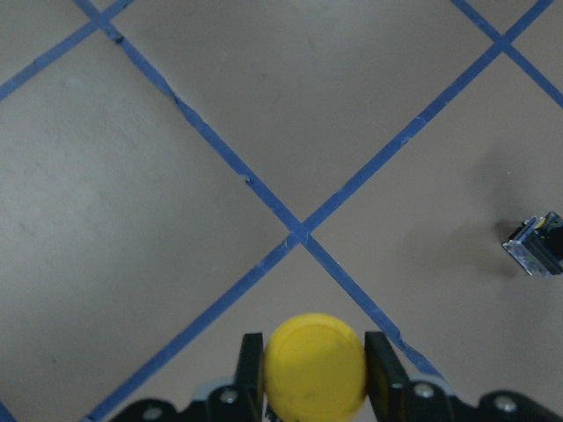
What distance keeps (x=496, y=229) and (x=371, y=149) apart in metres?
0.115

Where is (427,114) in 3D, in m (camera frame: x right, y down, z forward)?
(0.116, -0.078, 0.330)

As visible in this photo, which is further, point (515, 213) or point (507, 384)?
point (515, 213)

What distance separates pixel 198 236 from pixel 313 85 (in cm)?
15.1

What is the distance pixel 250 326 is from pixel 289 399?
15.9 centimetres

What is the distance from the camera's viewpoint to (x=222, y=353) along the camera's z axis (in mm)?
293

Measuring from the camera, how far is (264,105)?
32.5 centimetres

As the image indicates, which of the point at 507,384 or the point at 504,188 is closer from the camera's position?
the point at 507,384

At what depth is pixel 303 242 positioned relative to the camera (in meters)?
0.309

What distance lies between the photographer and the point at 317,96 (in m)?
0.328

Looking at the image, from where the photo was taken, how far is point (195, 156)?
1.036 ft

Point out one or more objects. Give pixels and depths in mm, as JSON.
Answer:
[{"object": "cap", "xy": [314, 365], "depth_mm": 146}]

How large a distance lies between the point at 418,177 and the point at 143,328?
0.773 feet

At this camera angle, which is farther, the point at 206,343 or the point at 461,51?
the point at 461,51

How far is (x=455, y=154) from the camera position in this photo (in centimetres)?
32.6

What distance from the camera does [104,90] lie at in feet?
1.052

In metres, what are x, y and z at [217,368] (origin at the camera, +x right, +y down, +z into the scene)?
(-0.047, 0.112, 0.292)

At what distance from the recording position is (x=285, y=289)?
30.3 centimetres
